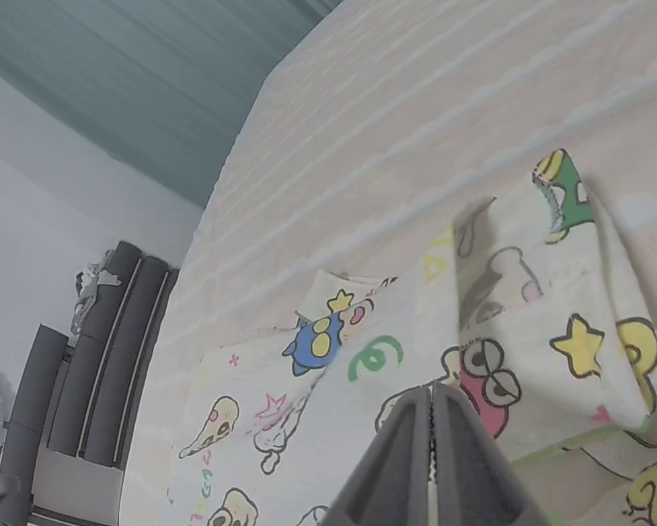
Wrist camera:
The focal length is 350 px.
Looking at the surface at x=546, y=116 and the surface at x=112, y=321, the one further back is the surface at x=112, y=321.
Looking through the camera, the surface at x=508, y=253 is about 0.114 m away.
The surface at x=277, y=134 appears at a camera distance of 0.649 m.
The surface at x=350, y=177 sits 0.330 m from the camera.
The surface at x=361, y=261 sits 0.256 m from the camera.
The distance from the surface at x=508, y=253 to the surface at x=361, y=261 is 0.148 m.
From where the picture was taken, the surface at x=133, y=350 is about 1.867 m away.
